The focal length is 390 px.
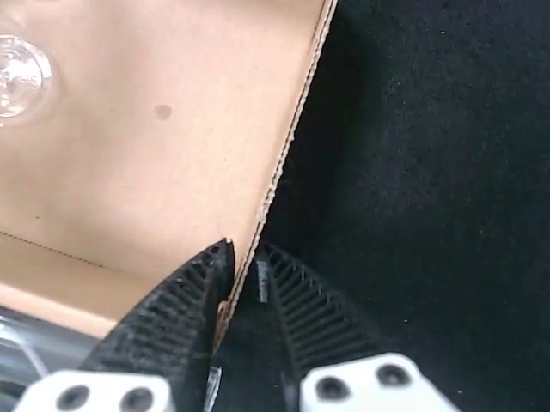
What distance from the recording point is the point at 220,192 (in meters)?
0.15

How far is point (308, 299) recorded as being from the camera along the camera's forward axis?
105 millimetres

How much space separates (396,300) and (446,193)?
4.9cm

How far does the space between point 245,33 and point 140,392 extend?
0.422 feet

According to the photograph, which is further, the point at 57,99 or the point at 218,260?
the point at 57,99

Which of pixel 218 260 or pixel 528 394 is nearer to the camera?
pixel 218 260

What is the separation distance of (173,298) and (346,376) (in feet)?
0.16

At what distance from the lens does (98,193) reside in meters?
0.15

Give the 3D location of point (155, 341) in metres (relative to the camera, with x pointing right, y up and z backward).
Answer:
(-0.026, -0.032, -0.090)

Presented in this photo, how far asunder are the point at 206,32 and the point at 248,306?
0.363ft

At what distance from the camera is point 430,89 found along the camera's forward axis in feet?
0.54

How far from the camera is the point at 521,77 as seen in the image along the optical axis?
0.17 metres

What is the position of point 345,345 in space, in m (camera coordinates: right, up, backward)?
(0.017, -0.033, -0.089)

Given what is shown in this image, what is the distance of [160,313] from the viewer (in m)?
0.10

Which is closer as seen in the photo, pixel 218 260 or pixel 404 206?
pixel 218 260

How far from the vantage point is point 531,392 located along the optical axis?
155 mm

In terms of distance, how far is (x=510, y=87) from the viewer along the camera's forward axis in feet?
0.54

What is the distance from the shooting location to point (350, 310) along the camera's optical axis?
0.10 m

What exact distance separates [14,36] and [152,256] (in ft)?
0.34

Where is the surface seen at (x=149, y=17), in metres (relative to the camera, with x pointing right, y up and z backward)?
(-0.048, 0.072, -0.153)

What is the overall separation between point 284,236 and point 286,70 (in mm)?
65
